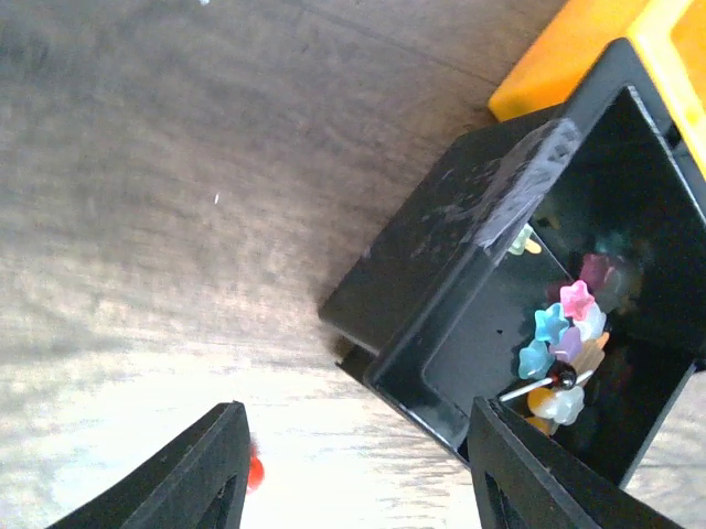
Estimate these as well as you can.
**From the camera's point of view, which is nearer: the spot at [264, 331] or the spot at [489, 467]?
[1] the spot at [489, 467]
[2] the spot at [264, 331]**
1

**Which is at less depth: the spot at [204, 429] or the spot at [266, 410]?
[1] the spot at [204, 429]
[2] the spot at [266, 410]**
1

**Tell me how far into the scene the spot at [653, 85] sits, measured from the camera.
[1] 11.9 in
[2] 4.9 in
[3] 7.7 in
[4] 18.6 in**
2

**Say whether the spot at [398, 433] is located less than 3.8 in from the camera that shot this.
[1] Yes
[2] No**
2

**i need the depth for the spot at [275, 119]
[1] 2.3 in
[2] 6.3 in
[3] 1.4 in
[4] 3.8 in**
2

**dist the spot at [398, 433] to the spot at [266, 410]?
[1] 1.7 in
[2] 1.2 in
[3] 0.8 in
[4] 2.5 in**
4

